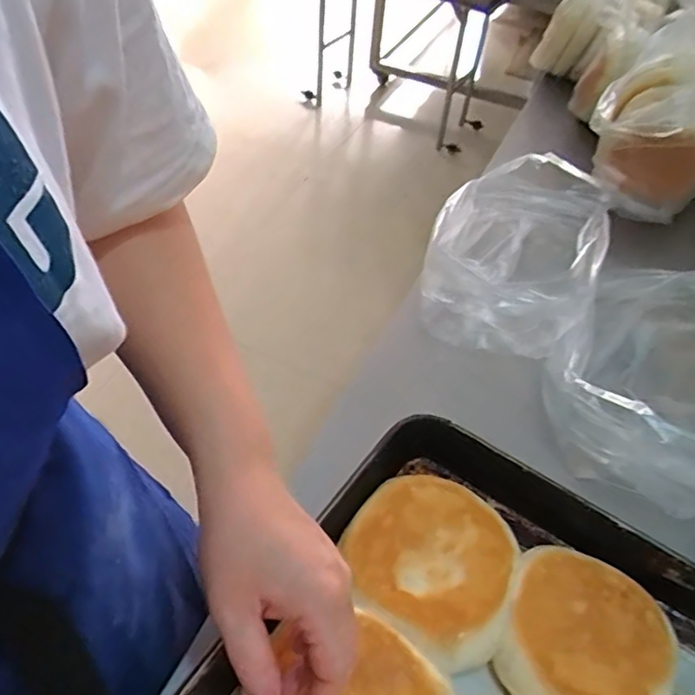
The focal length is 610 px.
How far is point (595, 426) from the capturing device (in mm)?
520

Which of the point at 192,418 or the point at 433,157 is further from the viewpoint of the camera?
the point at 433,157

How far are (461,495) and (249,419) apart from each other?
228 mm

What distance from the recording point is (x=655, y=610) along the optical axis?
0.448 m

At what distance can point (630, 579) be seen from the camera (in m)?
0.465

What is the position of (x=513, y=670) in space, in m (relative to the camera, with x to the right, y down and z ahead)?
(0.115, 0.223, 0.419)

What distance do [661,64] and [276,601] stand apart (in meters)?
0.832

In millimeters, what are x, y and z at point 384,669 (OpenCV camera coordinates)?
(25, 214, 405)

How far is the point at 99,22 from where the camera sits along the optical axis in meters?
0.237

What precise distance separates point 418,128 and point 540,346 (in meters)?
2.123

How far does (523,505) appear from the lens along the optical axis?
1.666 feet

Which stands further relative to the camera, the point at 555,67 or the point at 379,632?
the point at 555,67

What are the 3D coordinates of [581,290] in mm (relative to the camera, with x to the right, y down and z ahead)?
(230, -56, 595)

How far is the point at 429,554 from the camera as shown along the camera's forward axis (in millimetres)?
461

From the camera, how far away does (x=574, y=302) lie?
593mm

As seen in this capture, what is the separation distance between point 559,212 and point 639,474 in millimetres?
367

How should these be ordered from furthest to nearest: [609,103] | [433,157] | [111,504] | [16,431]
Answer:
[433,157] > [609,103] > [111,504] > [16,431]

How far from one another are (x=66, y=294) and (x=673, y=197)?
2.563 feet

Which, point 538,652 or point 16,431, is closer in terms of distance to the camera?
point 16,431

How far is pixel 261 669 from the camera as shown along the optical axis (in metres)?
0.311

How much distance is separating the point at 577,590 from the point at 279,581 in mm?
260

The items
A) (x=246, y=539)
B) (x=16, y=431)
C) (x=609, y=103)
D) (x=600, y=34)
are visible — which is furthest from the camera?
(x=600, y=34)

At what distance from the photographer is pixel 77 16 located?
22.8cm
